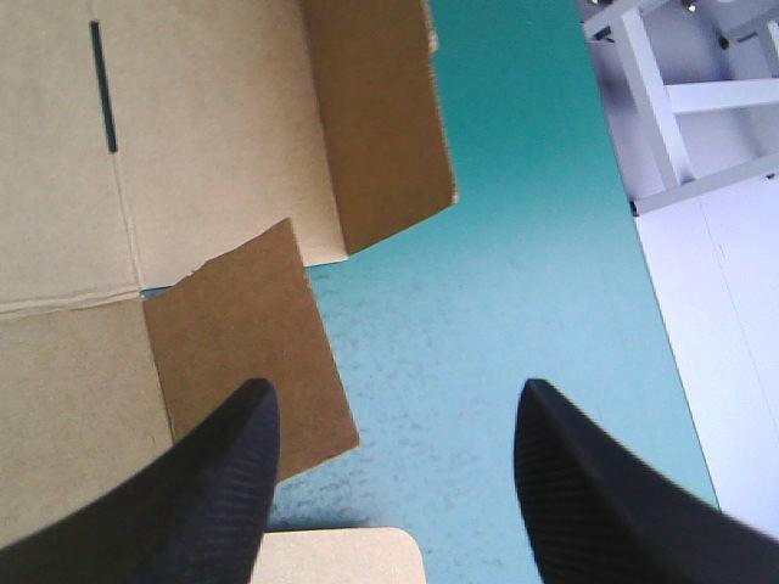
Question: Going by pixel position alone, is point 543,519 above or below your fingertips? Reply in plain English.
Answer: In the image, point 543,519 is below the fingertips.

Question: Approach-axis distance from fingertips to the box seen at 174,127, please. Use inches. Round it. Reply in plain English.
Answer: Along the gripper's pointing direction, the box seen at 174,127 lies ahead of the fingertips by 7 inches.

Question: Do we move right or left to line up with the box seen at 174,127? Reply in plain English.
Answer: In the photo, the box seen at 174,127 is found to the left of the gripper.

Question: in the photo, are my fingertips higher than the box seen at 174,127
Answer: No.

